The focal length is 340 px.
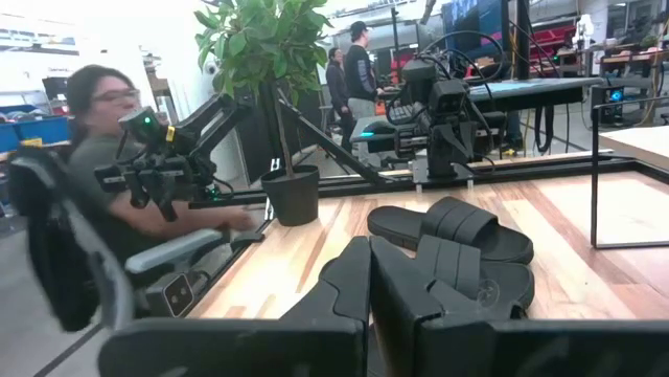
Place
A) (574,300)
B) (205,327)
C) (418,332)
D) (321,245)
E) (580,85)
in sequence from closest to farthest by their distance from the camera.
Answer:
(205,327) → (418,332) → (574,300) → (321,245) → (580,85)

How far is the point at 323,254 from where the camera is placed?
0.54 metres

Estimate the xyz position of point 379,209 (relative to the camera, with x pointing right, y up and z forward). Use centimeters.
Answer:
(7.9, -3.6, 60.7)

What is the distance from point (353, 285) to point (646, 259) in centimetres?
49.3

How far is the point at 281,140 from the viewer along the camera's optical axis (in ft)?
2.23

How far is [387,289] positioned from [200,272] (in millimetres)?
491

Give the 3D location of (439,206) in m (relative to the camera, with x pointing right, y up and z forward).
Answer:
(0.145, -0.024, 0.474)

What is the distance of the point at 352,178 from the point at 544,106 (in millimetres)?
748

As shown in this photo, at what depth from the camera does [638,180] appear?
61.7cm

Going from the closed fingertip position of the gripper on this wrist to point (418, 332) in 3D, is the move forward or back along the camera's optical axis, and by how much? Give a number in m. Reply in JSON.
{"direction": "back", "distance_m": 0.049}

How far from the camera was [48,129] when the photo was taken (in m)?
2.99

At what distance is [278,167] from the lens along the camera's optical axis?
75.1 centimetres

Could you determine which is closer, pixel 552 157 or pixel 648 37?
pixel 552 157

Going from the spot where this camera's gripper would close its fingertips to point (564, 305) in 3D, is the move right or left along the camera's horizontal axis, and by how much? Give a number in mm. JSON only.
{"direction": "right", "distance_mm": 225}

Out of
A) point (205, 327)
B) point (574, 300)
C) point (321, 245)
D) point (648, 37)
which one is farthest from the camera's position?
point (648, 37)

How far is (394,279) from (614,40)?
5.18 m

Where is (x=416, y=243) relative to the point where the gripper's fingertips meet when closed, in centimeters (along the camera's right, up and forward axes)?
(10.6, -5.9, 38.1)

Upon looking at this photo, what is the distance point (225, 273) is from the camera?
21.09 inches

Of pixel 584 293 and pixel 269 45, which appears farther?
pixel 269 45

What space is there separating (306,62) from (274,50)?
67 mm

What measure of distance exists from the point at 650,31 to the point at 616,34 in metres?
0.28

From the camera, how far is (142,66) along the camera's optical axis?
4.29 metres

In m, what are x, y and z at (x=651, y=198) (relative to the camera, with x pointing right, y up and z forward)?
(0.508, -0.014, 0.541)

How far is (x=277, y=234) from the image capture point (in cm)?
65.7

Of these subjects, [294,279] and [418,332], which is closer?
[418,332]

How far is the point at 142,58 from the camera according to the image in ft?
13.96

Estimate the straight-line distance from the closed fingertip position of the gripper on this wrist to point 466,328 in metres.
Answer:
0.07
